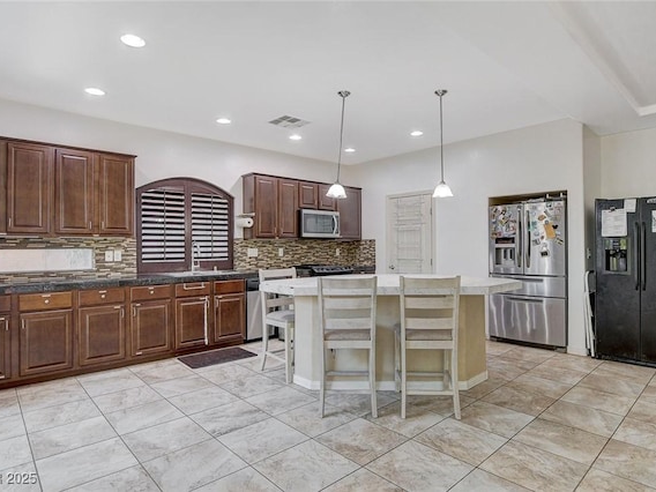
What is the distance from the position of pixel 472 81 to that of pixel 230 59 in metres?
2.07

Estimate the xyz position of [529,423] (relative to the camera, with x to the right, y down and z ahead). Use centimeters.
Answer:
(143, 126, 286)

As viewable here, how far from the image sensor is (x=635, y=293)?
418 cm

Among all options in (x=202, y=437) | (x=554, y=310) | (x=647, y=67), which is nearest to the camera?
(x=202, y=437)

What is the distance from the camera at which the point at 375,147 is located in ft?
19.6

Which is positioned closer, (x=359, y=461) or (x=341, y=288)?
(x=359, y=461)

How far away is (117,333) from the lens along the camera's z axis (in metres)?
4.26

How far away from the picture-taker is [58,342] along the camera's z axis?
393 cm

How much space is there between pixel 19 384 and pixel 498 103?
5260mm

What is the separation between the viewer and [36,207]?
4.02 m

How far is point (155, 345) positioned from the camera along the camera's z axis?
453cm

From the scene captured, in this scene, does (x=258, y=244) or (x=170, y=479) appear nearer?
(x=170, y=479)

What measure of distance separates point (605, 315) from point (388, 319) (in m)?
2.66

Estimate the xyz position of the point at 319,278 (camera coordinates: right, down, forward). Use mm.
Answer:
(-61, 240, 3000)

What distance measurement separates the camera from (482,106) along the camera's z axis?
4.22 meters

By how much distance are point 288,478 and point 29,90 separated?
160 inches

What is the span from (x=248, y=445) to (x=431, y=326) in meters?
1.46

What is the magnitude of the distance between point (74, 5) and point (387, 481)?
333cm

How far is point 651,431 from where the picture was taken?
2715 mm

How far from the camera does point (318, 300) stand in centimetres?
327

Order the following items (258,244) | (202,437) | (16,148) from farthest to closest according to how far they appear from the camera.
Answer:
(258,244) → (16,148) → (202,437)

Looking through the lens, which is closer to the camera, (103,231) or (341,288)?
(341,288)

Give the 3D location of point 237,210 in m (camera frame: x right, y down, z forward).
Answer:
(-1.27, -0.50, 5.80)
